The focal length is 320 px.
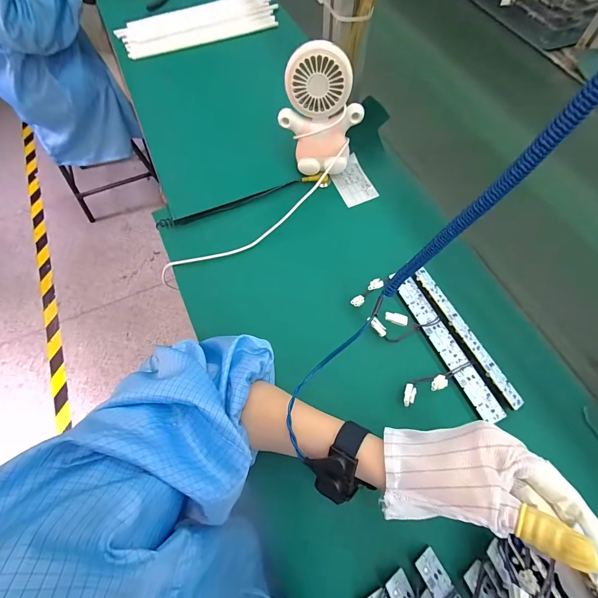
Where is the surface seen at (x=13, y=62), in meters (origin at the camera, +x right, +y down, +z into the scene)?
(-0.742, -0.614, 0.831)

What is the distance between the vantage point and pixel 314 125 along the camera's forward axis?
16.90 inches

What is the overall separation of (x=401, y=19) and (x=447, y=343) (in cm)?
65.4

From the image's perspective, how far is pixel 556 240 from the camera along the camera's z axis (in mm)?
407

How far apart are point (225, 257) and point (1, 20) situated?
82.8 centimetres

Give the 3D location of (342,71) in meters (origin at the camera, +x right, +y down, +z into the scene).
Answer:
(0.050, -0.263, 0.371)

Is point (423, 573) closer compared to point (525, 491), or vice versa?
point (525, 491)

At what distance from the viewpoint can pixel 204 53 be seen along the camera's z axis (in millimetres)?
672

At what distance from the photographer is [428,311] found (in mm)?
382

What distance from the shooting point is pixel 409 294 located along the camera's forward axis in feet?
1.286

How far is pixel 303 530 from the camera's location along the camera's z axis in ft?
1.016

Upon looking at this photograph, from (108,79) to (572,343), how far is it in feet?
4.214

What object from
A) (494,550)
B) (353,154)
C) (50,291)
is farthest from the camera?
(50,291)

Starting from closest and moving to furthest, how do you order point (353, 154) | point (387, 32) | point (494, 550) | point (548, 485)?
point (548, 485) → point (494, 550) → point (353, 154) → point (387, 32)

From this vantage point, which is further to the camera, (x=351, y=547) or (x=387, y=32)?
(x=387, y=32)

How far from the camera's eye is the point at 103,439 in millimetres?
203

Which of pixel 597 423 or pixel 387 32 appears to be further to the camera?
pixel 387 32

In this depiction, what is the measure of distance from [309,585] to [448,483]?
7.20 inches

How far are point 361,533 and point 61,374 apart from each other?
125.0 cm

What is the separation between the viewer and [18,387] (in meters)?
1.147

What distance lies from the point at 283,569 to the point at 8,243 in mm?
1702

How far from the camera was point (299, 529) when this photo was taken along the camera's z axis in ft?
1.018

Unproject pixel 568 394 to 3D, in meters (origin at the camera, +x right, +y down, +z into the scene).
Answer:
(0.291, 0.103, 0.346)
